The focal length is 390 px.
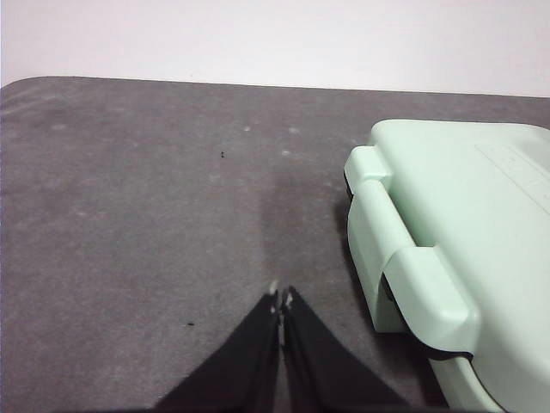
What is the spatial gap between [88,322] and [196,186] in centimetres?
17.5

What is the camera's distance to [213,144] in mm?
472

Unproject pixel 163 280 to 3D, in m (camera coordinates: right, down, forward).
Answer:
(-0.084, 0.053, 0.280)

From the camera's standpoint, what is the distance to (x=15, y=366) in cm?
21.8

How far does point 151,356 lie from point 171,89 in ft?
1.657

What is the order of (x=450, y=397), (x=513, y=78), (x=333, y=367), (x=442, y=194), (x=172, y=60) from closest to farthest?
1. (x=333, y=367)
2. (x=450, y=397)
3. (x=442, y=194)
4. (x=172, y=60)
5. (x=513, y=78)

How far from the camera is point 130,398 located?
208mm

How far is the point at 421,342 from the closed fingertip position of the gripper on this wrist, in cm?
9.1

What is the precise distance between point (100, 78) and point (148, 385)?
59.7cm

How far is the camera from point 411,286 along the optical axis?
0.621ft

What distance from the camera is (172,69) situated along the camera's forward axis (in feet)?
2.170

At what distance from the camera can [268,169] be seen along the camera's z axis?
1.411ft

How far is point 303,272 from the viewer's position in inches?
11.68

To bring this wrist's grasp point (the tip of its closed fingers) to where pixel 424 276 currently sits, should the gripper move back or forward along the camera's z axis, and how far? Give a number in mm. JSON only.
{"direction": "forward", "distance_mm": 66}

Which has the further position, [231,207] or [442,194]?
[231,207]

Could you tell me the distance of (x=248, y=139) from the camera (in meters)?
0.493

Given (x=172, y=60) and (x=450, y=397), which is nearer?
(x=450, y=397)

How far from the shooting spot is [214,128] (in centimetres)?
51.5

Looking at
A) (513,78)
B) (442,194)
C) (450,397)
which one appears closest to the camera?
(450,397)

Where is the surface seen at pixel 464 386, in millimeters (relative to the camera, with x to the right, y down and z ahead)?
(82, 80, 175)

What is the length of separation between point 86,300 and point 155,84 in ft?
1.584

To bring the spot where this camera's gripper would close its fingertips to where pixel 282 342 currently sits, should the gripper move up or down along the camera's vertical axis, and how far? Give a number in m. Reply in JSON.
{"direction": "down", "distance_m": 0.055}

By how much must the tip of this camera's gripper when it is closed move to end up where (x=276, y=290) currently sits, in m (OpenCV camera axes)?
(-0.005, 0.029, 0.151)

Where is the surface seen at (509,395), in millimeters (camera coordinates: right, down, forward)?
(89, 74, 153)

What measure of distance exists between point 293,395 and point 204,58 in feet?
1.897

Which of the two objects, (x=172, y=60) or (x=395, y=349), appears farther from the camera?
(x=172, y=60)

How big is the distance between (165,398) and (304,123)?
507 mm
